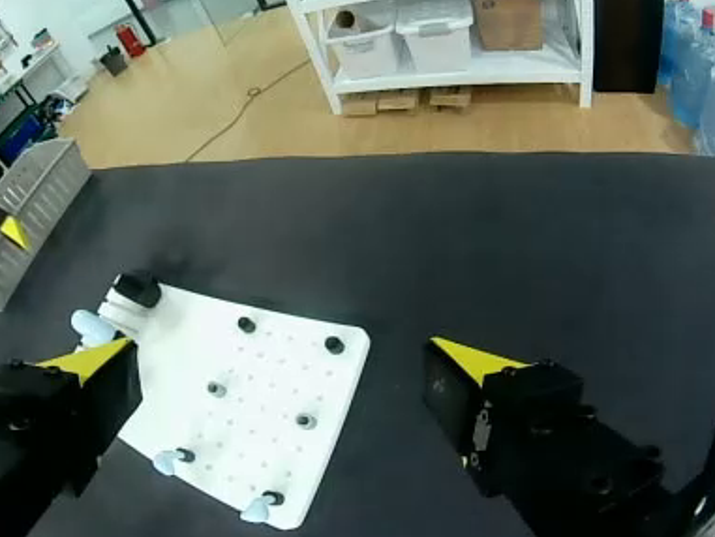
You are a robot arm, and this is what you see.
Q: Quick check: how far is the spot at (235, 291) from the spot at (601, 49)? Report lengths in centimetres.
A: Around 163.1 centimetres, point to point.
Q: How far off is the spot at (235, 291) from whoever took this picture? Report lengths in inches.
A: The camera is 13.9 inches from the spot at (235, 291).
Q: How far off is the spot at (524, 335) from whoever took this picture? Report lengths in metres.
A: It's about 0.264 metres away.
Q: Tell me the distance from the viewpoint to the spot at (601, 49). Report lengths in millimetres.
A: Depth: 1189 millimetres.
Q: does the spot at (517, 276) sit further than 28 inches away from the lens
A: no
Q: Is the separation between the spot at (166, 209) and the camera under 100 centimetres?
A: yes
